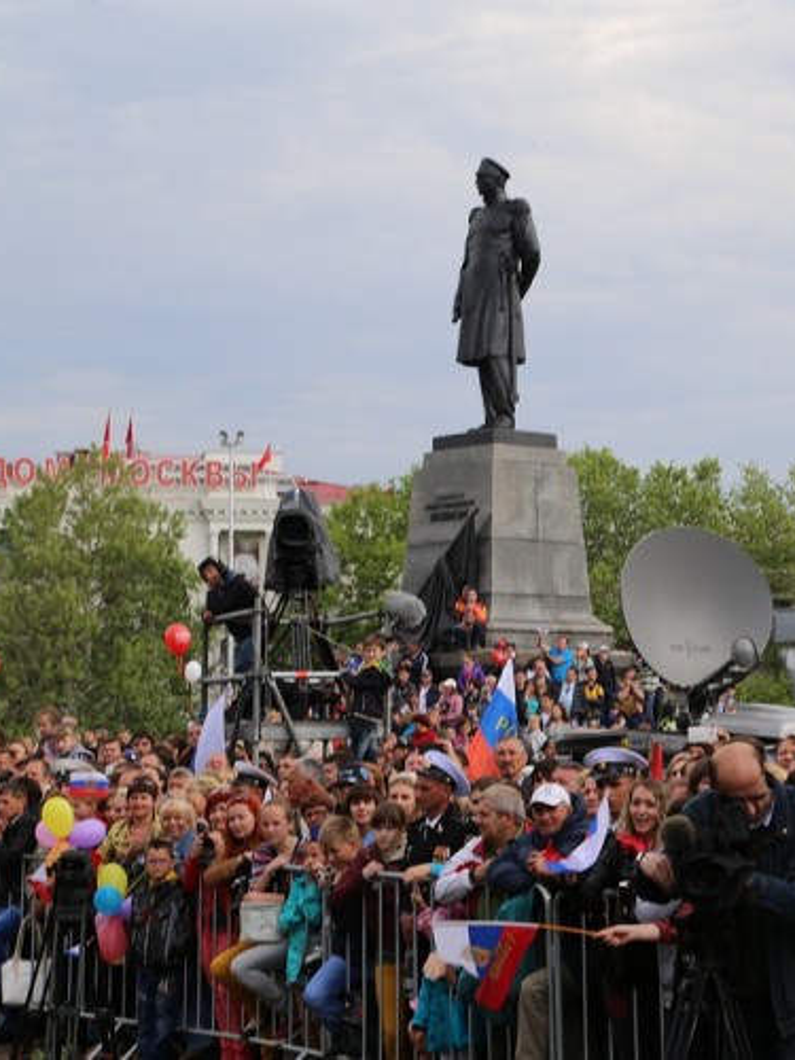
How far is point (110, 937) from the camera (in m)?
12.023
